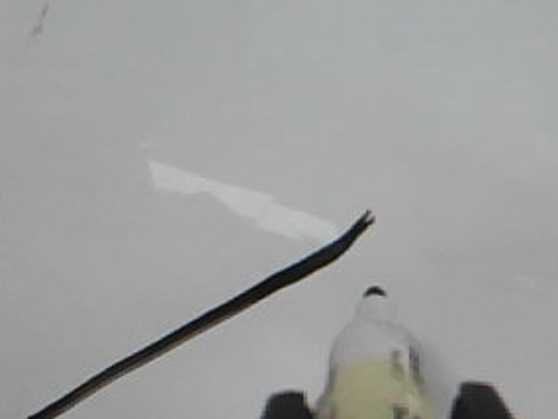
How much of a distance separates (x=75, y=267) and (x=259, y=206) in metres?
0.06

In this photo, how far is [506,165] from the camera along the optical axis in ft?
0.65

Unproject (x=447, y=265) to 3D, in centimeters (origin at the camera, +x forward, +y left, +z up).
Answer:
(20.4, -3.6, -1.2)

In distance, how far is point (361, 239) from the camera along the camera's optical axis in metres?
0.22

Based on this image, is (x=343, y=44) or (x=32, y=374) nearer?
(x=343, y=44)

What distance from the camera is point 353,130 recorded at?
0.22 metres

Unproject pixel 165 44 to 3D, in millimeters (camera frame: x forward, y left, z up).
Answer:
(247, 28, 42)

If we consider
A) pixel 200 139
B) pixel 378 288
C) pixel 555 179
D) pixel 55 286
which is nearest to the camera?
pixel 555 179

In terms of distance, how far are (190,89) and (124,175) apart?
3.0 cm

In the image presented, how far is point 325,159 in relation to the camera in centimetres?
22.1

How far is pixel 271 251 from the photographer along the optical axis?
0.23m

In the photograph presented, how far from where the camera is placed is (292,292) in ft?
0.74

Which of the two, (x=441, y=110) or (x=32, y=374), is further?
(x=32, y=374)

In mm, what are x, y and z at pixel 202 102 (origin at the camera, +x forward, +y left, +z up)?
(240, 19, 26)

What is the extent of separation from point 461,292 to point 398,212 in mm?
23

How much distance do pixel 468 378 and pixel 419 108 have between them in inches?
2.34

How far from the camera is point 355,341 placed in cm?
20.6

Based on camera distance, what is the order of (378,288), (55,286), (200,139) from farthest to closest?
(55,286)
(200,139)
(378,288)

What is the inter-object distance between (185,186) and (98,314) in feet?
0.14

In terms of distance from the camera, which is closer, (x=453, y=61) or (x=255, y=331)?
(x=453, y=61)

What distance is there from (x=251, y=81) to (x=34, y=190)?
0.07 m

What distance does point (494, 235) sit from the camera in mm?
198

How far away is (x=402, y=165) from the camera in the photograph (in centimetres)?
21.0
